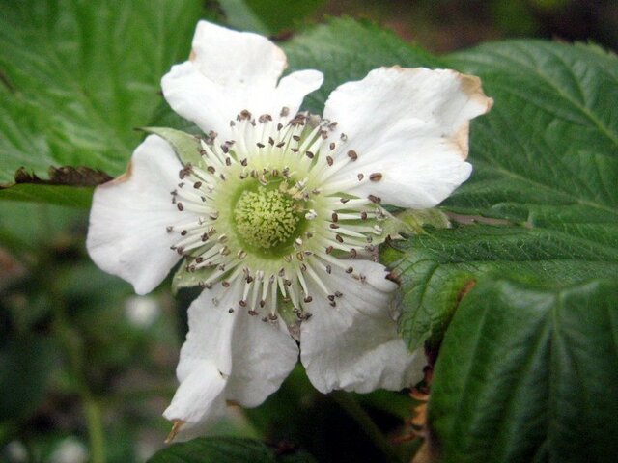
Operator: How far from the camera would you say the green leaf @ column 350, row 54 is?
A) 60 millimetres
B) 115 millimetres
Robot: B
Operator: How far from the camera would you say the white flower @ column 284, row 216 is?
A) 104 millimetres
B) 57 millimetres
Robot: A
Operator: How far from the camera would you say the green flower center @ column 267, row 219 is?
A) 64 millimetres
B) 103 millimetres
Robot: B
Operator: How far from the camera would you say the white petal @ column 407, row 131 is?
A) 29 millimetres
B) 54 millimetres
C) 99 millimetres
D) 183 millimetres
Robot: C
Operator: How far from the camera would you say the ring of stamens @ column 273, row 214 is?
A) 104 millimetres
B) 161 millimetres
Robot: A
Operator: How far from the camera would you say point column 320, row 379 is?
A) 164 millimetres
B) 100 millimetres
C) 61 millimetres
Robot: B
